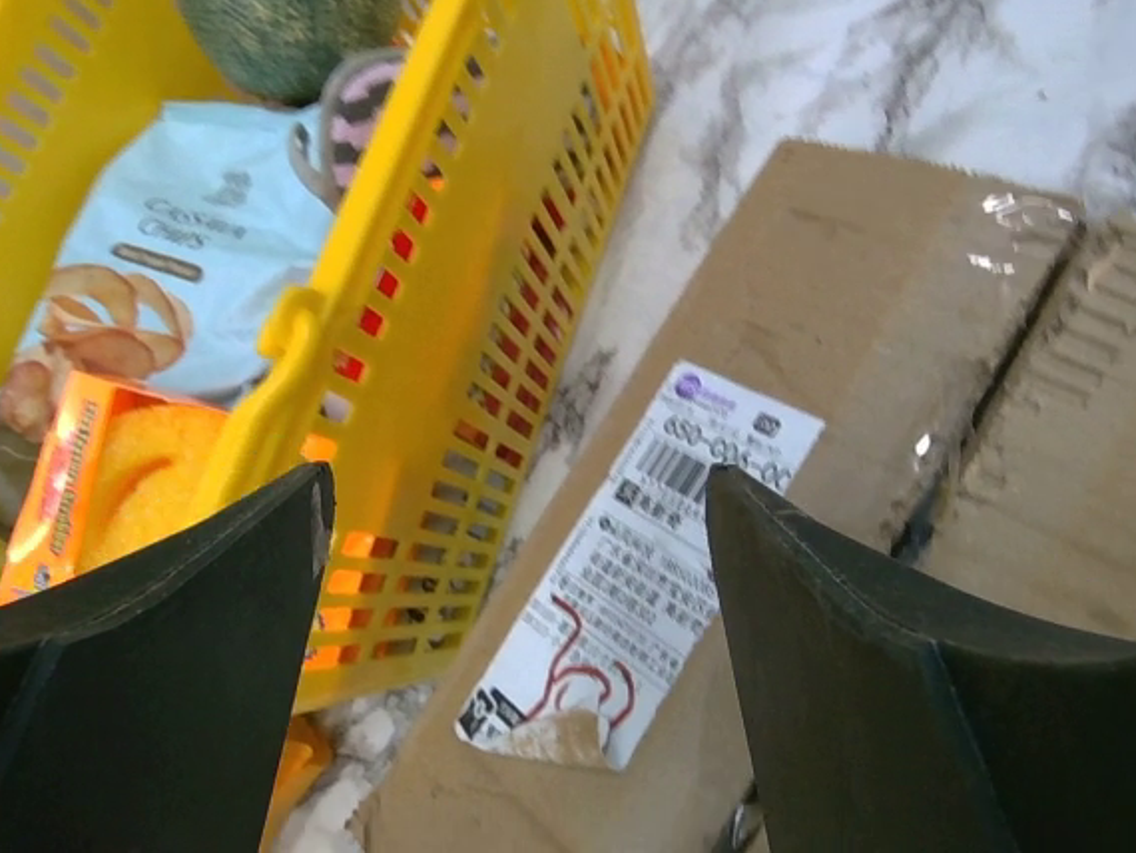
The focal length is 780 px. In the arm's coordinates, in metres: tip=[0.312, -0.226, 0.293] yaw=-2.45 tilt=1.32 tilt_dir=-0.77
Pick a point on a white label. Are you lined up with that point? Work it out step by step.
White label: at (612, 622)
Spot straight below the gripper: (640, 561)
Offset right in the picture: about -0.009 m
Offset up in the picture: about -0.016 m
Picture right, in the arm's axes = (cos(yaw), sin(yaw)) = (cos(-2.45), sin(-2.45)) = (-0.770, -0.638)
Picture up, in the arm's axes = (-sin(yaw), cos(yaw)) = (0.638, -0.770)
Move = offset right * picture right + offset up * picture up = -0.009 * (-0.770, -0.638) + (-0.016) * (0.638, -0.770) = (-0.003, 0.018) m
Target = tip + move = (0.312, -0.226) + (-0.003, 0.018) = (0.309, -0.208) m
Distance to move = sqrt((-0.003)^2 + 0.018^2) = 0.018 m
Lined up (within 0.02 m)? 0.018 < 0.02, so yes
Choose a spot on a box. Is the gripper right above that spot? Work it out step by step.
Box: at (859, 299)
Spot straight below the gripper: (640, 561)
Offset right in the picture: about 0.069 m
Offset up in the picture: about 0.069 m
Picture right, in the arm's axes = (cos(yaw), sin(yaw)) = (cos(-2.45), sin(-2.45)) = (-0.770, -0.638)
Picture up, in the arm's axes = (-sin(yaw), cos(yaw)) = (0.638, -0.770)
Move = offset right * picture right + offset up * picture up = 0.069 * (-0.770, -0.638) + 0.069 * (0.638, -0.770) = (-0.009, -0.097) m
Target = tip + move = (0.312, -0.226) + (-0.009, -0.097) = (0.303, -0.323) m
Distance to move = sqrt((-0.009)^2 + (-0.097)^2) = 0.097 m
Lined up (within 0.02 m)? 0.097 >= 0.02, so no
